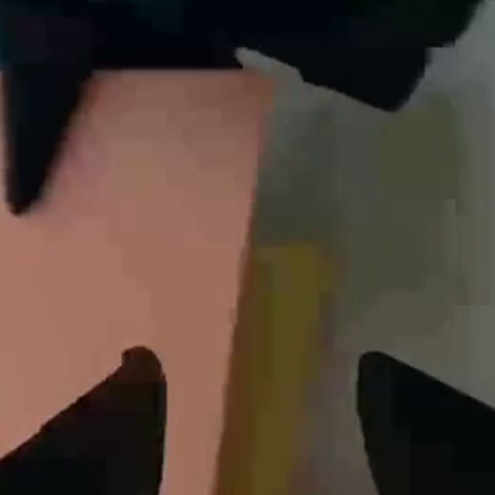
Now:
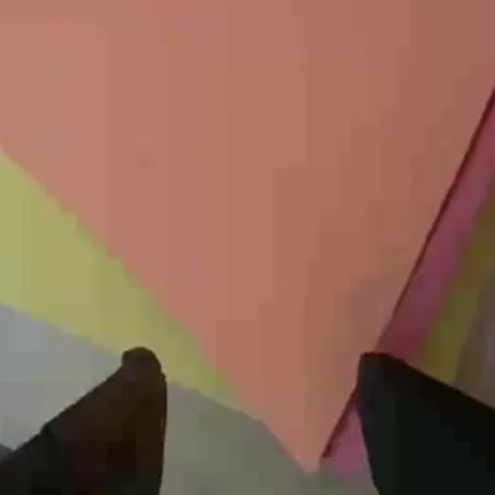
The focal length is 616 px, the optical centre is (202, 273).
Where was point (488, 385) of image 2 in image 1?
out of view
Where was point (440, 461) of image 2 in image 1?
on the gripper
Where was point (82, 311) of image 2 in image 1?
out of view
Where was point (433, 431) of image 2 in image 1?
on the gripper
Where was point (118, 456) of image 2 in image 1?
on the gripper
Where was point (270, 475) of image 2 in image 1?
out of view
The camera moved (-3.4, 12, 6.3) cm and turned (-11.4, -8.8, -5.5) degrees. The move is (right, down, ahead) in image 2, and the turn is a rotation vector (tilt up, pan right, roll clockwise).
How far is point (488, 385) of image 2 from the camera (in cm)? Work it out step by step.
Same point in image 1: out of view, so can't triangulate
Depth by eye: about 13.7 cm
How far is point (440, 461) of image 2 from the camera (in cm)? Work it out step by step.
Same point in image 1: it moves with the camera, so can't triangulate
Depth by eye: about 7.7 cm
